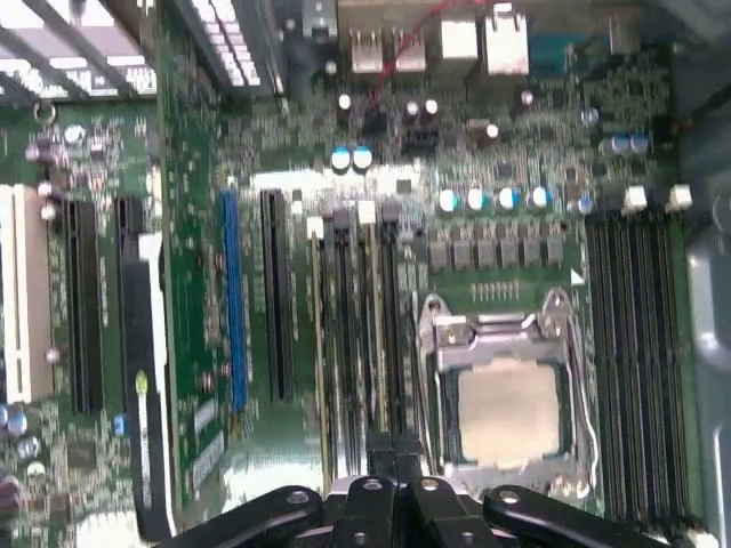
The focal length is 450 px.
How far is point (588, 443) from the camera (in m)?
0.199
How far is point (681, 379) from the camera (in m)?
0.203
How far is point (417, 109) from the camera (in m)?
0.190
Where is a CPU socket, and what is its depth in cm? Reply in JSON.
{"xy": [504, 381], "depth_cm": 19.3}
